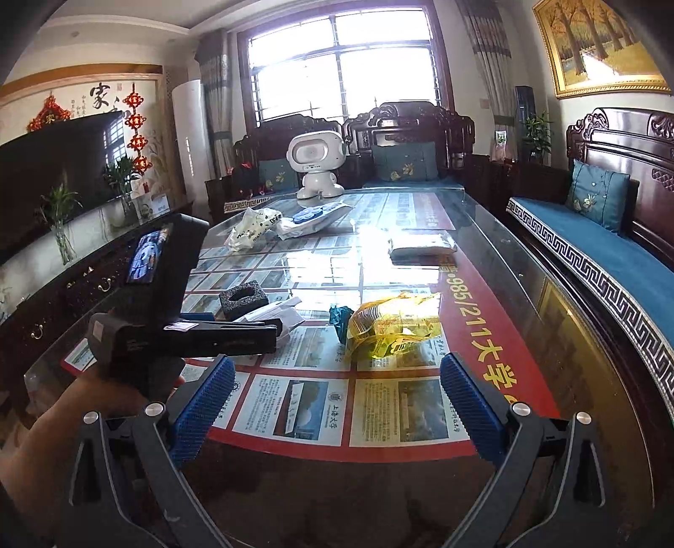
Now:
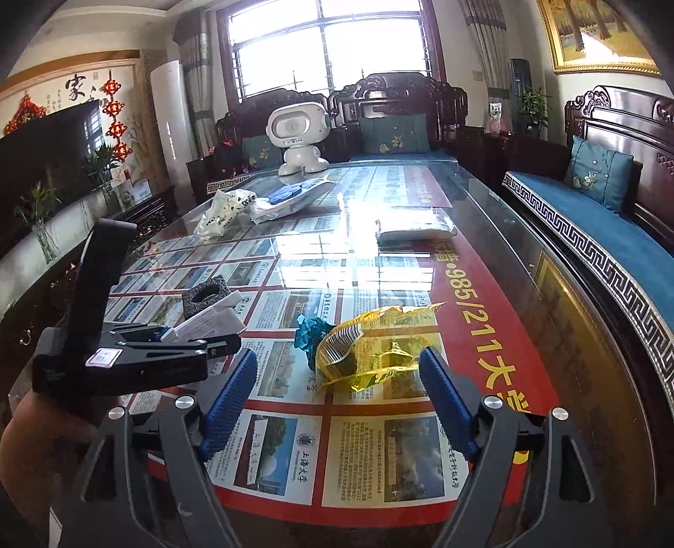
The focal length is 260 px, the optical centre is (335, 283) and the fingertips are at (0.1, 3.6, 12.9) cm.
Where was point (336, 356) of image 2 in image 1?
[363, 328]
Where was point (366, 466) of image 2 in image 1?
[384, 414]
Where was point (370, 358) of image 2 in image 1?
[386, 335]
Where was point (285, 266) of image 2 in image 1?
[311, 274]
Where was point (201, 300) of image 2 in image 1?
[238, 299]
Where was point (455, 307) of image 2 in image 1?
[453, 305]
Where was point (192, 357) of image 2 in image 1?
[263, 330]
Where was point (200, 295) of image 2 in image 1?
[237, 295]
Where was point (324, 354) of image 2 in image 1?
[354, 324]
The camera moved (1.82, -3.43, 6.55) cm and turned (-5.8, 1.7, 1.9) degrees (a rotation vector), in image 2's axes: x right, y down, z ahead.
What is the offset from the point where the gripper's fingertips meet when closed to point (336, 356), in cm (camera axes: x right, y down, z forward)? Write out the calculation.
In image 1: (363, 328)
Lens distortion: small
Corrected for the turn = (363, 328) rotated by (5.8, -1.7, -1.9) degrees = (356, 300)
Shift in y = 300 - 356 = -56 px
Pixels from centre = 300 - 283 = 17 px
Depth = (focal length × move down - pixels from centre × move ahead) / shift = (260 × (-3.43) - 17 × 6.55) / (-56) = (-891.8 - 111.35) / (-56) = -1003.15 / (-56) = 17.9 cm
Right of the camera ≈ 0.1 cm
Down from the camera ≈ 5.2 cm
Offset = (right, down, depth) - fingertips = (0.1, 5.2, 17.9) - (0.1, 3.6, 12.9) = (0.0, 1.6, 5.0) cm
Would the fingertips close on that exact spot? no
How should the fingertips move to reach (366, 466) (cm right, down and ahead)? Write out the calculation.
In image 1: (384, 414)
Lens distortion: too large to triangulate
Depth ≈ 14.2 cm
Right of the camera ≈ 2.1 cm
Down from the camera ≈ 12.3 cm
Offset = (right, down, depth) - fingertips = (2.1, 12.3, 14.2) - (0.1, 3.6, 12.9) = (2.0, 8.7, 1.3) cm
Would the fingertips close on that exact spot? no
